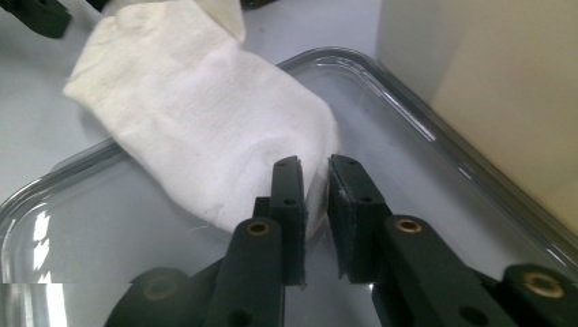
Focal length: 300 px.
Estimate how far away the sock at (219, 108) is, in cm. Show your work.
True size ≈ 7.2 cm
Edge pixels: (154, 176), (266, 61)
Size in pixels = √((266 - 154)² + (176 - 61)²) = 161 px
Depth = focal length · true size / size in pixels = 300 · 7.2 / 161 = 13.4 cm
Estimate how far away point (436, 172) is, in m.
0.13
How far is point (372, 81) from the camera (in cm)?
15.7
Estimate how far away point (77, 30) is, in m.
0.20
